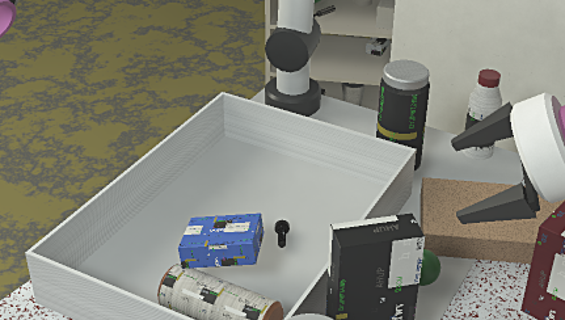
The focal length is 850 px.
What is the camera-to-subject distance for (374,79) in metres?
2.884

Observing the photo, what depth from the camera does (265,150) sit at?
4.051ft

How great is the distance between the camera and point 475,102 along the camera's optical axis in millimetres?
1179

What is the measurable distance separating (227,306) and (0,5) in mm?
801

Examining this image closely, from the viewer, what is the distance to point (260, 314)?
894 millimetres

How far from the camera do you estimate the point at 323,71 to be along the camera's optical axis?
292.6 cm

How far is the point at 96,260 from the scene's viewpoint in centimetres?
103.8

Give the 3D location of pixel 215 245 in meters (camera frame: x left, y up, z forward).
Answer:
(0.073, -0.093, 0.931)

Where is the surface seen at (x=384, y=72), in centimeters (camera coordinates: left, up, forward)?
(-13.6, 11.6, 112.1)

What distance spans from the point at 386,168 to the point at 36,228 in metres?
1.642

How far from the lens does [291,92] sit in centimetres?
129.9

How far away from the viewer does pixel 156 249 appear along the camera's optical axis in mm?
1054
